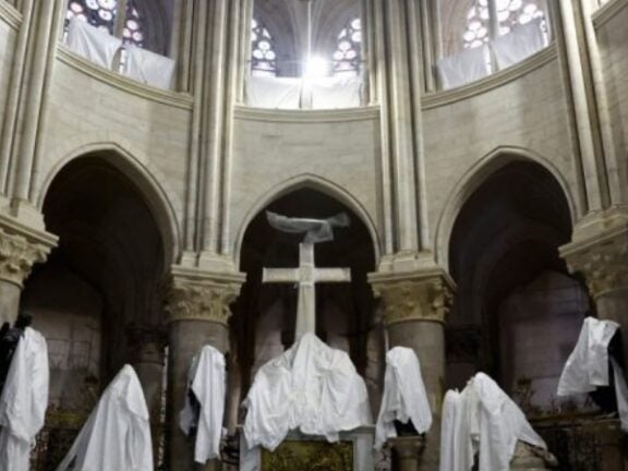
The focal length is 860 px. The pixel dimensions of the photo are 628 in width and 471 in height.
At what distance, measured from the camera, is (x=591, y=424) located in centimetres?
1177

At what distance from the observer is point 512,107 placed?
614 inches

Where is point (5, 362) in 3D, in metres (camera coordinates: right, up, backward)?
(-4.34, -1.79, -12.05)

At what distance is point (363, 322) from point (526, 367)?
418 cm

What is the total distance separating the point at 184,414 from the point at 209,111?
603 centimetres

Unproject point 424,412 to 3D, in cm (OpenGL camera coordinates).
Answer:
(161, -258, -1259)

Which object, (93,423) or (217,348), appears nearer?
(93,423)

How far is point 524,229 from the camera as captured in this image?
20088mm

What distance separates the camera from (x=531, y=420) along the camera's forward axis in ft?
42.4

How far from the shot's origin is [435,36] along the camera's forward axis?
17601 millimetres

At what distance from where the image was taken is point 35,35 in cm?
1446

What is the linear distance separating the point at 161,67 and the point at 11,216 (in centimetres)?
512

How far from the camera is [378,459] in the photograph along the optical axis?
14478mm

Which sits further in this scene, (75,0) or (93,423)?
(75,0)

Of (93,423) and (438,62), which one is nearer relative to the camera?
(93,423)

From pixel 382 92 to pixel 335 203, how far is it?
10.6ft

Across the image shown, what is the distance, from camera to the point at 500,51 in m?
16.4

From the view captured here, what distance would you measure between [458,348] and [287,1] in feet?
29.1

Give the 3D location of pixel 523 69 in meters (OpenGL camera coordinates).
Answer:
(3.78, 3.00, -15.59)

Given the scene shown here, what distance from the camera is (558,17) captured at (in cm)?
1465

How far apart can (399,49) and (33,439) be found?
10029 millimetres

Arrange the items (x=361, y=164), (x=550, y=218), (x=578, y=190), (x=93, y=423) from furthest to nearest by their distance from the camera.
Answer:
(x=550, y=218)
(x=361, y=164)
(x=578, y=190)
(x=93, y=423)

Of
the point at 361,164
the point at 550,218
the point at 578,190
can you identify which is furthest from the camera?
the point at 550,218
